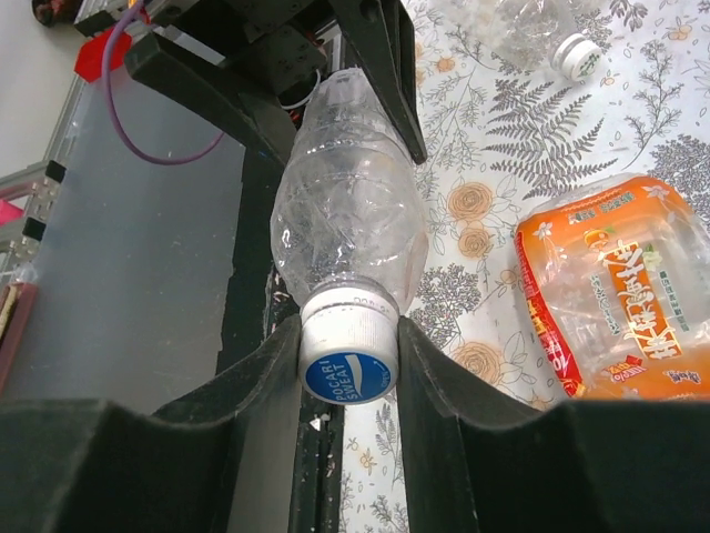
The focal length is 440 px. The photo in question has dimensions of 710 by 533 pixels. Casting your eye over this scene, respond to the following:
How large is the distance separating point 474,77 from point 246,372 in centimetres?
43.3

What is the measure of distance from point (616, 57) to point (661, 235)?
0.222m

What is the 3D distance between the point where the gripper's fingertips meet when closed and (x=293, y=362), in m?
0.035

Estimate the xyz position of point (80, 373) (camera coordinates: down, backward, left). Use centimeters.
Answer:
(12.1, -51.2, 32.6)

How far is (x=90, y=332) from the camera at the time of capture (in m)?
0.532

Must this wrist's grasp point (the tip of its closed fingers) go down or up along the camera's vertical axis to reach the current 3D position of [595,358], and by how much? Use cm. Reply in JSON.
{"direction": "down", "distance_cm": 3.3}

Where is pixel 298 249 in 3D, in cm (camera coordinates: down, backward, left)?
(-0.8, -16.1, 2.1)

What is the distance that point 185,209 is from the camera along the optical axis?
547 millimetres

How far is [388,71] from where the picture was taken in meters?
0.199

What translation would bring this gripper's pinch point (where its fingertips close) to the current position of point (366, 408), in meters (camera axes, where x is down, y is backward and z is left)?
(0.092, -0.206, -0.011)

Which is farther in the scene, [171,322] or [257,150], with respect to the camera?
[171,322]

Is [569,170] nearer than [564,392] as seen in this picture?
No

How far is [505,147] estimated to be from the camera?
0.395 meters

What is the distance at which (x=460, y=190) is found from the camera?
39.7 cm

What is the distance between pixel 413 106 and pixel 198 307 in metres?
0.341

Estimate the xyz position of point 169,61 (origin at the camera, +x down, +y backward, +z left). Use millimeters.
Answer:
(-89, -183, 79)

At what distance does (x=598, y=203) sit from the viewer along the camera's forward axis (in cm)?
26.6

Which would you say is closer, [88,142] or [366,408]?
[366,408]

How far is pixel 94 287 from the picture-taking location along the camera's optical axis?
563 mm

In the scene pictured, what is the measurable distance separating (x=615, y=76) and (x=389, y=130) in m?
0.290

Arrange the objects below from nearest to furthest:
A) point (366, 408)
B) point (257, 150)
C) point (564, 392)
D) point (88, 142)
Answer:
point (257, 150), point (564, 392), point (366, 408), point (88, 142)

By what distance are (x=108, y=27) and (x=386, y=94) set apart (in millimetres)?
929

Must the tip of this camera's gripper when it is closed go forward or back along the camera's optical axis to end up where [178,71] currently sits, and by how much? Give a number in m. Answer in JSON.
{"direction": "forward", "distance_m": 0.039}

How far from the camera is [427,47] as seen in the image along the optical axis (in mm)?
483

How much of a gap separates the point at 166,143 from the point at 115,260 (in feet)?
0.597

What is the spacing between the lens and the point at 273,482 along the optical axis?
0.091 metres

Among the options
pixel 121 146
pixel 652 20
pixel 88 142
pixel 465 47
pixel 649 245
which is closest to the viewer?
pixel 649 245
